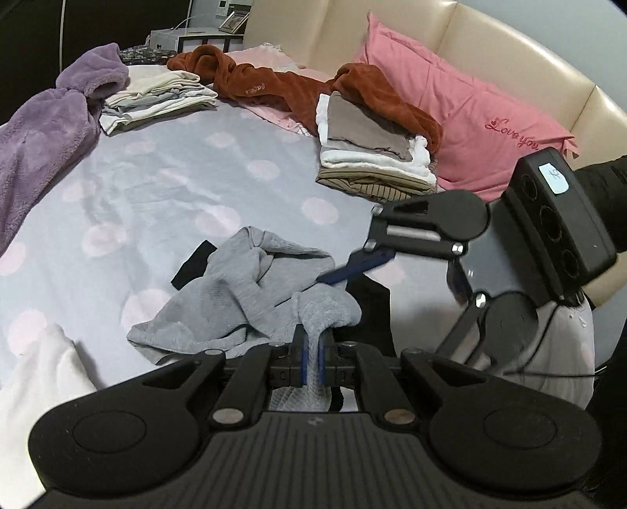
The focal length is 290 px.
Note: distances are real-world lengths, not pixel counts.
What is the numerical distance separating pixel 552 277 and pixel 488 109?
65.6 cm

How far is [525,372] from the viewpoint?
385mm

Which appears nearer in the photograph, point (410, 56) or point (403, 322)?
point (403, 322)

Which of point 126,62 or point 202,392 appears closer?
point 202,392

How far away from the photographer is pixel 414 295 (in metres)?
0.431

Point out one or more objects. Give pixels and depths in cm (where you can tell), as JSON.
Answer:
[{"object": "crumpled grey garment", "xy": [243, 301]}, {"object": "pink pillow", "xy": [470, 113], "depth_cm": 60.4}, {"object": "lilac spotted bedsheet", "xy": [156, 188], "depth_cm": 43.5}, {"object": "purple fleece", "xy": [43, 129]}, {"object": "rust blanket", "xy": [274, 86], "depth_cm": 64.9}]

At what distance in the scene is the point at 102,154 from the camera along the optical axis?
0.459 meters

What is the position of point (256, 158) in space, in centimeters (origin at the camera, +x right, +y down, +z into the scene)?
(-12.8, -21.5, 57.1)

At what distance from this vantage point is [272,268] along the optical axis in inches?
14.39

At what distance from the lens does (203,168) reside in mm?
504

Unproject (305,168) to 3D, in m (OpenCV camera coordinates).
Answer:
(-0.025, -0.198, 0.595)

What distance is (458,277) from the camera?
181mm

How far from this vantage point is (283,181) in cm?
53.8

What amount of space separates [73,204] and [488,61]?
102.0 cm

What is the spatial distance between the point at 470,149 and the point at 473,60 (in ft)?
0.957

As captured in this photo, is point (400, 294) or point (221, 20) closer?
point (400, 294)

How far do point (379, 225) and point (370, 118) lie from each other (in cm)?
56.6

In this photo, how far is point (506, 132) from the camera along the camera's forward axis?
555 mm
